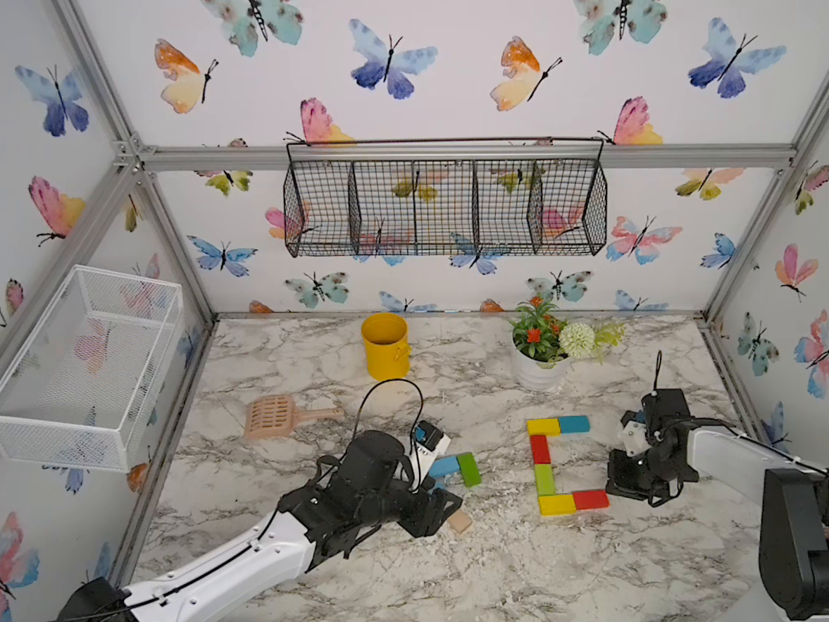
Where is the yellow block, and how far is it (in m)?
(550, 506), 0.931 m
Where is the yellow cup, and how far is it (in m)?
(386, 339), 1.043 m
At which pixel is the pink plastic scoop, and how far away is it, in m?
(268, 416), 1.037 m
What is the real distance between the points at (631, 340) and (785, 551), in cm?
74.9
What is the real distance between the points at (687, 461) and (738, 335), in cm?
63.0
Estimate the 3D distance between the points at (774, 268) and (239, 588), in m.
1.096
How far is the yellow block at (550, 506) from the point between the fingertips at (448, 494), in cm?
22.4
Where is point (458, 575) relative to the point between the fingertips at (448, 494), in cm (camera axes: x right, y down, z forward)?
1.7, 14.5, 5.5
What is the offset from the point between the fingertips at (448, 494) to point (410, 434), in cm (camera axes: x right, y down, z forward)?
-5.3, -10.6, -11.0
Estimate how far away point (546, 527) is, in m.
0.917
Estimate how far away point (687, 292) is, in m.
1.232
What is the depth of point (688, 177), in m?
1.013
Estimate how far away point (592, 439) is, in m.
1.029
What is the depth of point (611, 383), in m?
1.110
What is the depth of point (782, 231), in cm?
105.4
